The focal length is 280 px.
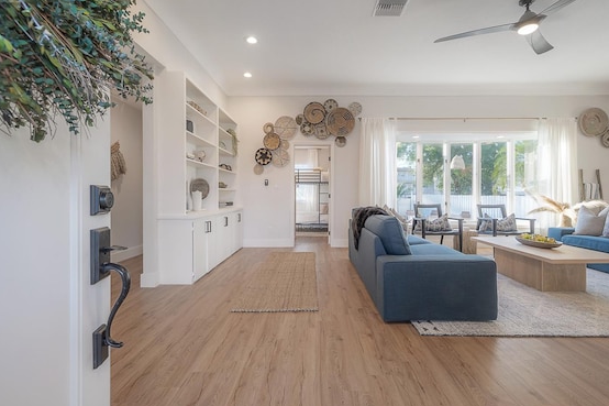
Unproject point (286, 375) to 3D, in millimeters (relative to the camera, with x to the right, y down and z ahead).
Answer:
(-102, 1001, 1660)

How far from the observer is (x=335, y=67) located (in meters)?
4.58

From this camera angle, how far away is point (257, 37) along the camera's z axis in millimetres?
3714

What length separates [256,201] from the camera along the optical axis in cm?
570

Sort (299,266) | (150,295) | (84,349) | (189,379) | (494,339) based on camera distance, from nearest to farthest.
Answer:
(84,349) → (189,379) → (494,339) → (150,295) → (299,266)

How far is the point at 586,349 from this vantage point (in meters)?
1.88

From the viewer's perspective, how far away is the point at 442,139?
5.82m

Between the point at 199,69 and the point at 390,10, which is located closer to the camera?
the point at 390,10

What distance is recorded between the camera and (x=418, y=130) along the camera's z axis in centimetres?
554

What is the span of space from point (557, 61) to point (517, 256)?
3362mm

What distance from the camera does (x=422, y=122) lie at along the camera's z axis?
5516 mm

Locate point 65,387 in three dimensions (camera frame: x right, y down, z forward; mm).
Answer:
(-562, 434, 691)

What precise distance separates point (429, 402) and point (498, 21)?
13.3 ft

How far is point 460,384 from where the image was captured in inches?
61.2

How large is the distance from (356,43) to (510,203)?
4.57 m

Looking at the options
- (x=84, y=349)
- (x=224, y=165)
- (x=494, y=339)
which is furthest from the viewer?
(x=224, y=165)

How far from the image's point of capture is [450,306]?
2257mm

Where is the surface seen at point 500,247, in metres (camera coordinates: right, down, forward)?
(2.38, 0.53, 3.35)

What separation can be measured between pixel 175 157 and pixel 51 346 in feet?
9.81

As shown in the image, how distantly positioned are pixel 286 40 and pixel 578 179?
610cm

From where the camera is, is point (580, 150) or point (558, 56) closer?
point (558, 56)

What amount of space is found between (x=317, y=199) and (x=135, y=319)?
603 cm

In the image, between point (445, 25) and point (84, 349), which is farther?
point (445, 25)
